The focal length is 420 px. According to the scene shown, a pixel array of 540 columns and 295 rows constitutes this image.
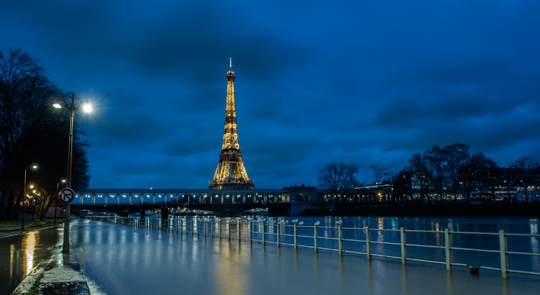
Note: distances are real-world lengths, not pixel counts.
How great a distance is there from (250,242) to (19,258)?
10.6 metres

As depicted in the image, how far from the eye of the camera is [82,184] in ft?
253

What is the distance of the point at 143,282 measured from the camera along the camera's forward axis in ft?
33.7

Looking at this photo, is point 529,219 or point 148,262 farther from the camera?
point 529,219

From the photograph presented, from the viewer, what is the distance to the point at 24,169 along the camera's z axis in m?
46.0

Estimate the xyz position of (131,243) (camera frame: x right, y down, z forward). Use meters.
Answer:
(-7.69, 5.29, 23.14)

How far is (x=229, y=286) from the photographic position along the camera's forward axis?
958 centimetres

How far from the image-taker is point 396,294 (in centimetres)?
860

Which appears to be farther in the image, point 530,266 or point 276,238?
point 276,238

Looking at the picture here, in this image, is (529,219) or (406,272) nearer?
(406,272)

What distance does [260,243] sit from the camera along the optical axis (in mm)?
22781

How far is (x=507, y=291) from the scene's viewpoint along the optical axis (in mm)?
8805

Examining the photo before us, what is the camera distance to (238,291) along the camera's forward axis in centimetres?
898

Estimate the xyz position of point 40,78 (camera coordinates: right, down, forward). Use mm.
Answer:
(-23596, -7076, 42812)

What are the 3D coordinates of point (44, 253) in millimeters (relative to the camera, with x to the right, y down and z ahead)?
(-9439, 4457, 17500)

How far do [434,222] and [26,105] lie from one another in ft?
175

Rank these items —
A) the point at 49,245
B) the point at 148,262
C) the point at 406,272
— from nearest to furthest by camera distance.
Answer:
the point at 406,272, the point at 148,262, the point at 49,245

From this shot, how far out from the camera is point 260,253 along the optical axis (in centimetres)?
1686

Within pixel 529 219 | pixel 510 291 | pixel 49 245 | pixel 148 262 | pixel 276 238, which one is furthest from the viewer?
pixel 529 219

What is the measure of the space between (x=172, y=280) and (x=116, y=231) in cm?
3026

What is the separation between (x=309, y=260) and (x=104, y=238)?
1875 centimetres

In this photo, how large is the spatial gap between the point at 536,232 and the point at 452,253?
18426mm

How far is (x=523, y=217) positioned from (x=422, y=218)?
1761cm
